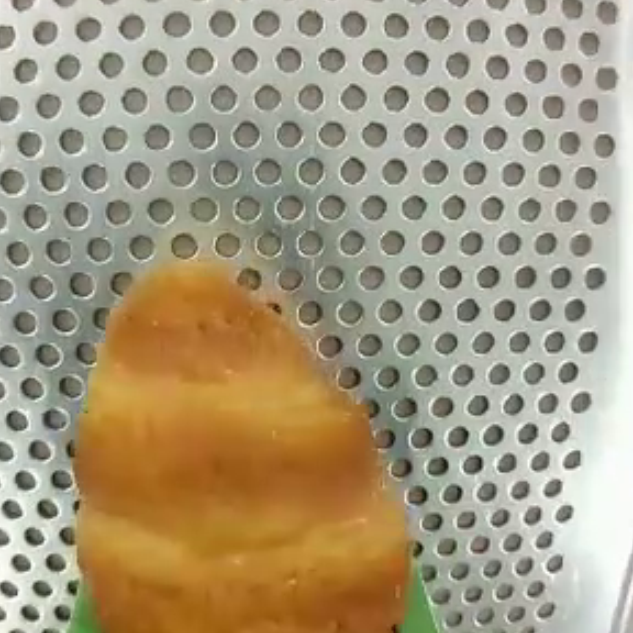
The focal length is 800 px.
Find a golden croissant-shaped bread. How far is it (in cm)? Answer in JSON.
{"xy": [242, 530], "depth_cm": 10.8}
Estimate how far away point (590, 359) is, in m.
0.163
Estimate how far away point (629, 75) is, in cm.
14.1
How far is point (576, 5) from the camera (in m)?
0.137
